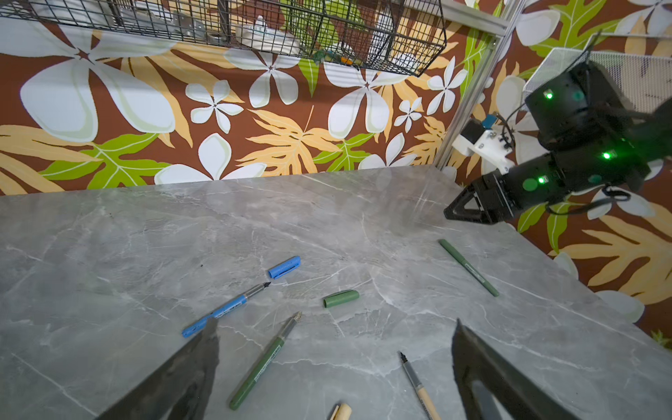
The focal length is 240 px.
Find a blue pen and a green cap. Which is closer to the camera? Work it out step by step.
Blue pen: at (236, 302), depth ~ 32.9 cm
Green cap: at (344, 296), depth ~ 36.8 cm
Compare the depths: 32.9 < 36.8
Closer to the camera: blue pen
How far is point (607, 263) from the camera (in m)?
0.516
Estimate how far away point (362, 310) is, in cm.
36.9
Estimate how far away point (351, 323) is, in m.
0.349
